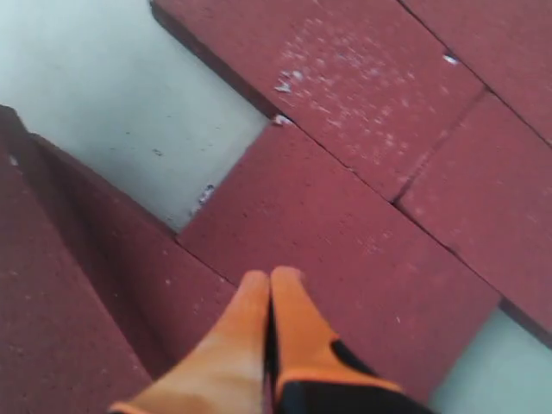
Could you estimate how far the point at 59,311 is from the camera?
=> 0.222 m.
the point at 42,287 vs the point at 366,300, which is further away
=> The point at 366,300.
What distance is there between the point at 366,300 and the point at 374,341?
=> 0.033 m.
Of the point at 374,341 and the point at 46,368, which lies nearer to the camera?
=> The point at 46,368.
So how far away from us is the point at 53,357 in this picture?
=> 0.222 m.
